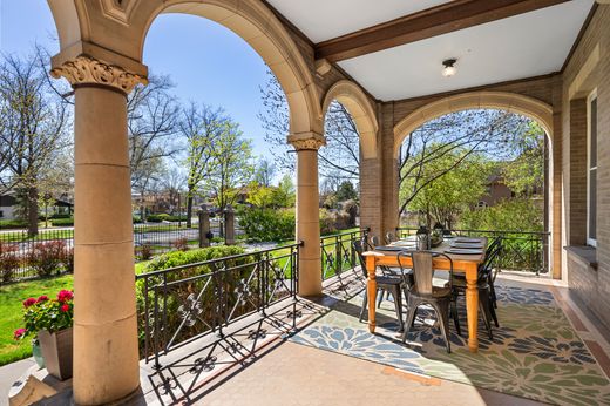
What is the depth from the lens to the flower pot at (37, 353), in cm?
252.3
